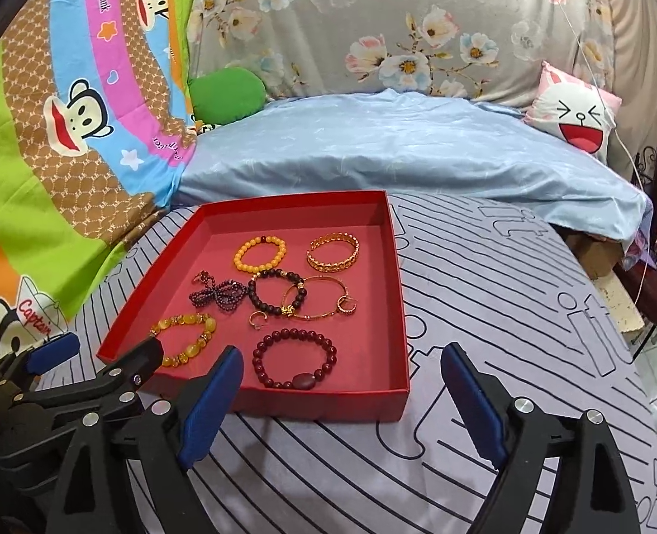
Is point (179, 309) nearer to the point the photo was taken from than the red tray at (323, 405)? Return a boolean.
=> false
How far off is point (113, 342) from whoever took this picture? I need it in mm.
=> 185 millimetres, roughly.
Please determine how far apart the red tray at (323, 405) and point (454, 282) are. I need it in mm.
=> About 174 millimetres, straight-line.
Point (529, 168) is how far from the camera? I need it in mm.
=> Close to 419 millimetres.
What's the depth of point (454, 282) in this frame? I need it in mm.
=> Point (454, 282) sits about 252 millimetres away.
